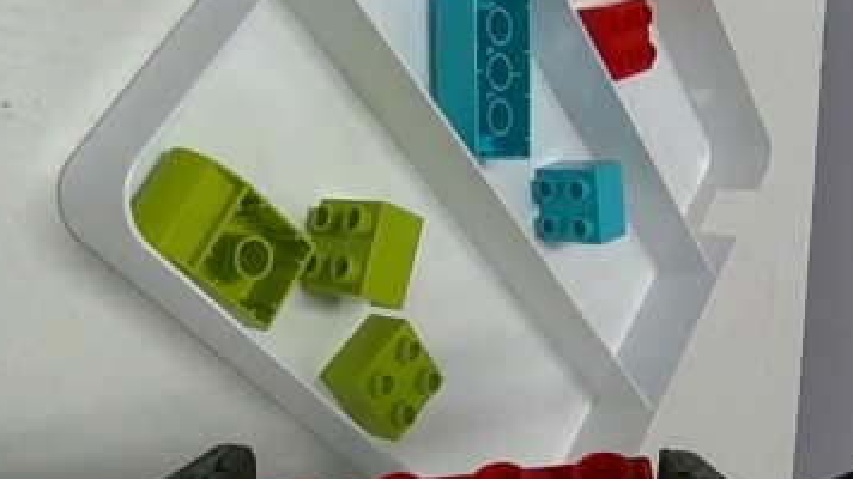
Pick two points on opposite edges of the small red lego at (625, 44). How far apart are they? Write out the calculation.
Actual size ≈ 3.2 cm
Endpoints: (612, 2), (636, 75)
Size in pixels = √((636 − 612)² + (75 − 2)²) = 77 px
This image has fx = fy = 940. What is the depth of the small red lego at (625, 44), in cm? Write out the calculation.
Depth = focal length × actual size / size in pixels = 940 × 3.2 / 77 = 39.1 cm
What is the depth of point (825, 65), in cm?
66.3
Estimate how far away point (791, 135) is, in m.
0.59
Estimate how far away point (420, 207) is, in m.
0.35
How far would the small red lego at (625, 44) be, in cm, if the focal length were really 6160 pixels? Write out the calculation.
Depth = focal length × actual size / size in pixels = 6160 × 3.2 / 77 = 256.0 cm
